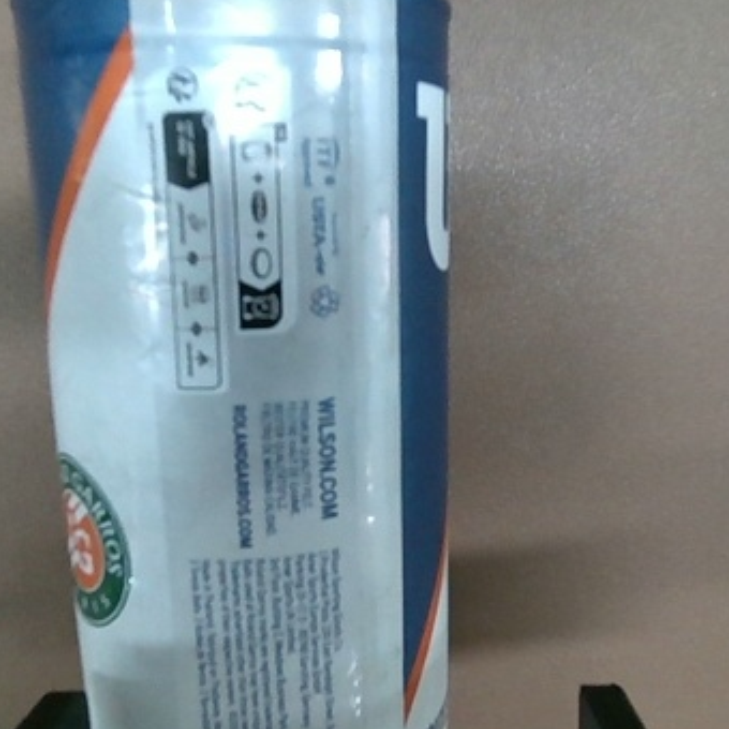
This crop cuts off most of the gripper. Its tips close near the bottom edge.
distance from fingertips to the can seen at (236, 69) = 4.6 inches
